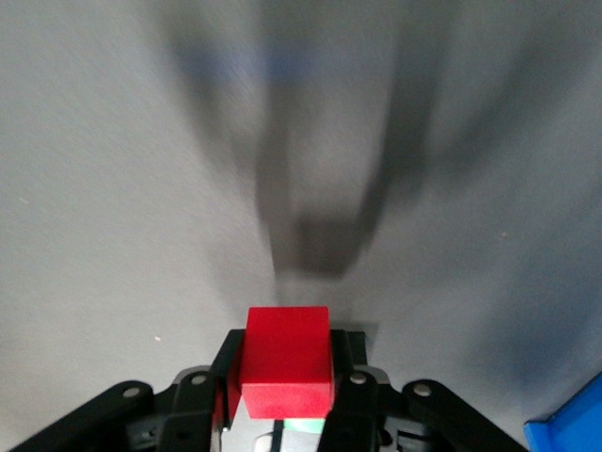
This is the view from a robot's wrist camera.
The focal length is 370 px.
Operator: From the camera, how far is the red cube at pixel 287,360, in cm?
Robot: Somewhere near 13.9 centimetres.
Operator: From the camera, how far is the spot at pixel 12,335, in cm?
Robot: Somewhere near 23.6 centimetres.
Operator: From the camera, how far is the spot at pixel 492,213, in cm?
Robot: Somewhere near 16.3 centimetres.
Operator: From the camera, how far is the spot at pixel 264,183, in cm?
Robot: Somewhere near 15.2 centimetres.
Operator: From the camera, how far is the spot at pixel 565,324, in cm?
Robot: Somewhere near 22.8 centimetres.
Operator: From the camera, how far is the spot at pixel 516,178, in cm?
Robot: Somewhere near 14.9 centimetres.
